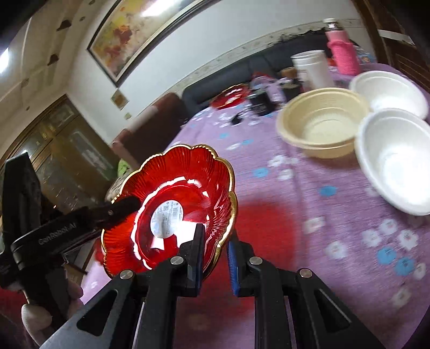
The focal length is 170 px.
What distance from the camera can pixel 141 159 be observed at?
1356mm

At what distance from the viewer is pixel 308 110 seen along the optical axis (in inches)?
8.70

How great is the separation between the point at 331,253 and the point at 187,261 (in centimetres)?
12.8

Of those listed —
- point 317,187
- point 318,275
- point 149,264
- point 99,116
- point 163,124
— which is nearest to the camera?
point 318,275

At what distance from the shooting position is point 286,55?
3.011ft

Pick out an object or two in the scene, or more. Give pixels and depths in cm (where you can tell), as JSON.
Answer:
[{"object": "purple flowered tablecloth", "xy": [308, 209], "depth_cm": 15.6}, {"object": "beige bowl", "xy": [322, 123], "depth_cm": 20.9}, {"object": "pink bottle", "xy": [342, 51]}, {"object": "white tub", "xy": [312, 70], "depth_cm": 24.2}]

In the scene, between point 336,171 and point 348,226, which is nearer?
point 348,226

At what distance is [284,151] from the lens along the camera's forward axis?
23.8 centimetres

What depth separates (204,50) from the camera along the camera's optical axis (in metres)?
1.260

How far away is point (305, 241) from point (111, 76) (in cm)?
275.5

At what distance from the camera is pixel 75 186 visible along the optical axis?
2237mm

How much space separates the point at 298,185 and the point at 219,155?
0.189m

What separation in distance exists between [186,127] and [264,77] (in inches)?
15.22

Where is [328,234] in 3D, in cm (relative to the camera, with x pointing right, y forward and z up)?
(11.2, 12.6, -4.8)

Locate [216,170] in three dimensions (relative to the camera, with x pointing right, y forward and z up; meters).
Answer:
(0.004, 0.144, 0.013)

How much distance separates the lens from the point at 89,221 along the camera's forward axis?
95 millimetres

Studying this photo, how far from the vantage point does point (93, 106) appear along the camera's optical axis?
7.284 ft

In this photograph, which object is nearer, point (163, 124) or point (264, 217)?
point (264, 217)
